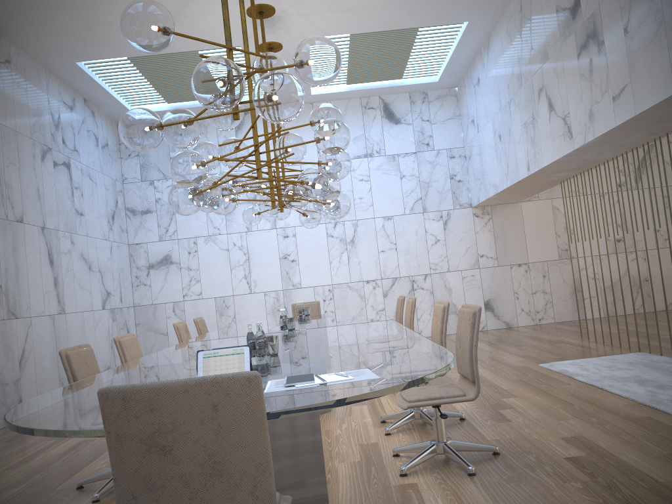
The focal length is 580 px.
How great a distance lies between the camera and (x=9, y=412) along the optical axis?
2.49 metres

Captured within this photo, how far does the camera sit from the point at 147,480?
179cm

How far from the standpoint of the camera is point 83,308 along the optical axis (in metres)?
9.29

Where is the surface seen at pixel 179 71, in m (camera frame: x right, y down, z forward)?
(-2.65, -3.05, 9.85)

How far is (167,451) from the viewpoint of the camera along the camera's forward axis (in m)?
1.77

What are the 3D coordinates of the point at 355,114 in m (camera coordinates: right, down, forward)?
(0.40, -2.82, 11.93)

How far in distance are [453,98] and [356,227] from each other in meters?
3.34

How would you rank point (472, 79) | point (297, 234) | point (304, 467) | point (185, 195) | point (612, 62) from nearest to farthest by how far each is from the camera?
point (304, 467)
point (185, 195)
point (612, 62)
point (472, 79)
point (297, 234)

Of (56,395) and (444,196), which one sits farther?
(444,196)

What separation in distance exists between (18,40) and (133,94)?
2838mm

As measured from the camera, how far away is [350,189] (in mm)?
11835

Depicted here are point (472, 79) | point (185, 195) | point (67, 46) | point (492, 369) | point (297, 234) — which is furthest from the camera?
point (297, 234)

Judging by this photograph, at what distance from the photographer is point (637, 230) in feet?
23.0

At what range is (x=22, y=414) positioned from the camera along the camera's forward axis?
2.40 meters

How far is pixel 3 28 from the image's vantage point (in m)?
7.54

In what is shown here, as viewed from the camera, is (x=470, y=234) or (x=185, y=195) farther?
(x=470, y=234)

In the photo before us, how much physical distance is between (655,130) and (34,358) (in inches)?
315

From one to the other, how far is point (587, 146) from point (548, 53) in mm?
1426

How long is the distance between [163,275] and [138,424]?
10352mm

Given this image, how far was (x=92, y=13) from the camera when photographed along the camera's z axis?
7403mm

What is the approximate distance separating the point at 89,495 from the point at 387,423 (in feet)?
7.75

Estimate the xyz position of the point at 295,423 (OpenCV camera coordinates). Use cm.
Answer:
(-20, 84, 285)
